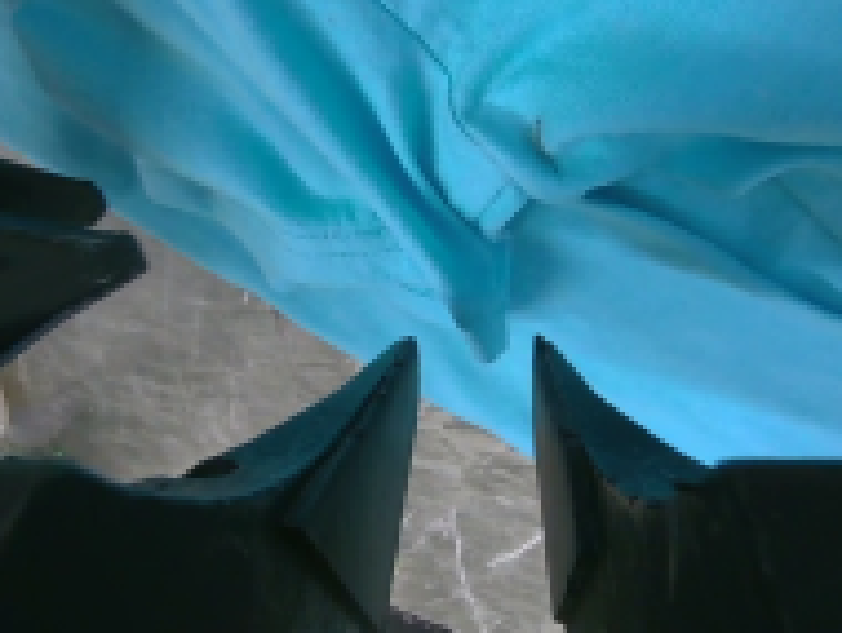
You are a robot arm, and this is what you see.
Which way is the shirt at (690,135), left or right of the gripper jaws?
Right.
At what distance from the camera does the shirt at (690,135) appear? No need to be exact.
Roughly 0.14 m.
